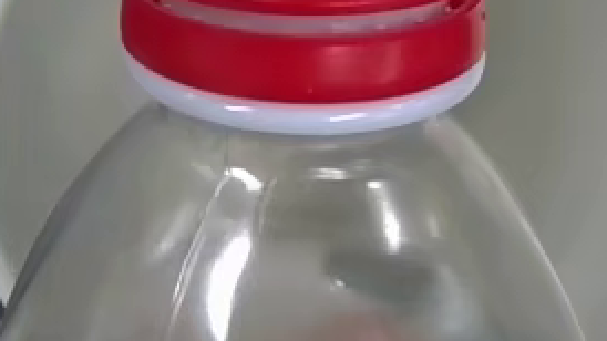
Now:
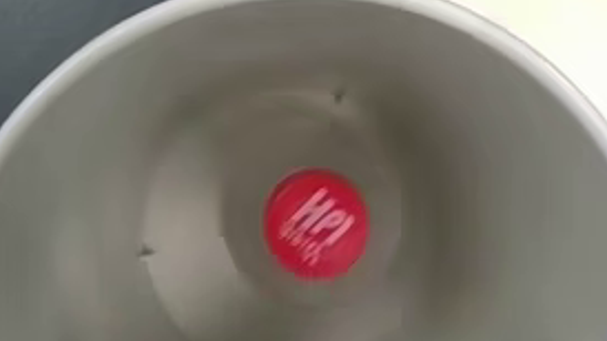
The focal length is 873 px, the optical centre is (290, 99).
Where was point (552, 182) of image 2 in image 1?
out of view
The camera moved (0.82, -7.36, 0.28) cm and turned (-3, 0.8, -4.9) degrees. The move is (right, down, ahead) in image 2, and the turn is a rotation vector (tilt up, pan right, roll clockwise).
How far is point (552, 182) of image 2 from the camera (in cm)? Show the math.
In image 1: out of view, so can't triangulate
Depth ~ 28.5 cm
